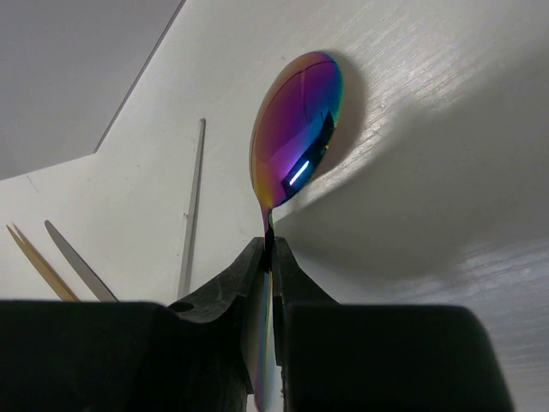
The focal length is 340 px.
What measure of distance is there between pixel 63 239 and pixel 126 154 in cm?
12.7

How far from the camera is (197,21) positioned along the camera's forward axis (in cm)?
13.5

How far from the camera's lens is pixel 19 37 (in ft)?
0.335

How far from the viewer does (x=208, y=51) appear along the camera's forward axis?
0.453 ft

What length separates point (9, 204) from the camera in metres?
0.295

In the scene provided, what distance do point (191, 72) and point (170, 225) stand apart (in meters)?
0.086

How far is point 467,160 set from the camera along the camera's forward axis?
0.105 m

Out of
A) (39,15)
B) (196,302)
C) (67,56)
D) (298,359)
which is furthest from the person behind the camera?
(67,56)

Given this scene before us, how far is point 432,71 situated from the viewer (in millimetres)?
101

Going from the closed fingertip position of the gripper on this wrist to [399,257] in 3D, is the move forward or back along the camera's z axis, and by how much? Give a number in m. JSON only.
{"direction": "back", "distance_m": 0.021}

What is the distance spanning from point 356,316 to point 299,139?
0.085 meters

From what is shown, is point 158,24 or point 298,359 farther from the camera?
point 158,24

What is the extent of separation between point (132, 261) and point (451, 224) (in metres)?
0.195

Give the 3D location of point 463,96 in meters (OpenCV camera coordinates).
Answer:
(0.054, -0.032, 0.099)

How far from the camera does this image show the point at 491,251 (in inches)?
4.34

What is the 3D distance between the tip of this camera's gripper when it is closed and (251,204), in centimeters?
2.1

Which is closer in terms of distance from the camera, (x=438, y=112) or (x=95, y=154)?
(x=438, y=112)

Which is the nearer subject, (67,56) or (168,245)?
(67,56)

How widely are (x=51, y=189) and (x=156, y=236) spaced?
0.363 feet

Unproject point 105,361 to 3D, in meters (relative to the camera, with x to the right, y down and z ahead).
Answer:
(-0.016, 0.014, 0.030)

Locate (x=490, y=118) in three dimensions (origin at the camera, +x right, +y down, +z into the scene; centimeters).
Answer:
(6.1, -2.5, 9.8)

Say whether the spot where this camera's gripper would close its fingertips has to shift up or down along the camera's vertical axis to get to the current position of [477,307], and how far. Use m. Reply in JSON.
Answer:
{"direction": "down", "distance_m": 0.018}

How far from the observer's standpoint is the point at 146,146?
17.7 centimetres

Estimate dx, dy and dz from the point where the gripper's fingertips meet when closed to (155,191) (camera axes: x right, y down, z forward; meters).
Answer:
(-0.064, -0.026, 0.037)

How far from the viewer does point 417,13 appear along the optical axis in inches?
3.85

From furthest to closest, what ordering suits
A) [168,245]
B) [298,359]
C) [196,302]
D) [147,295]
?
[147,295] > [168,245] > [196,302] > [298,359]

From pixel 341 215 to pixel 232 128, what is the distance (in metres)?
0.060
